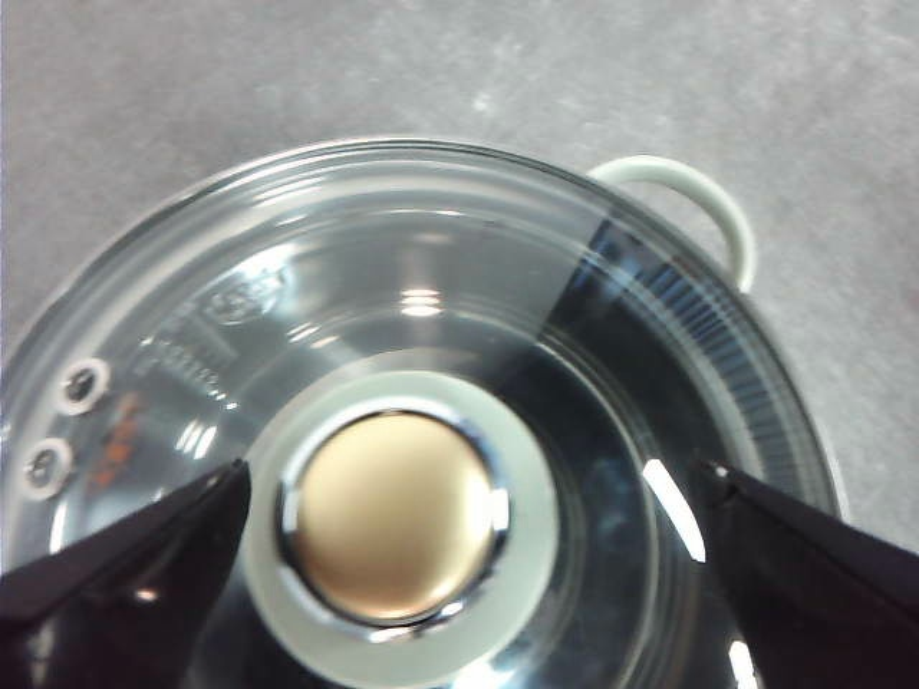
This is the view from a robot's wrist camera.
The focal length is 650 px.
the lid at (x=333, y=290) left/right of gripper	Left.
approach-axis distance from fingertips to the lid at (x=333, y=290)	10.2 centimeters.
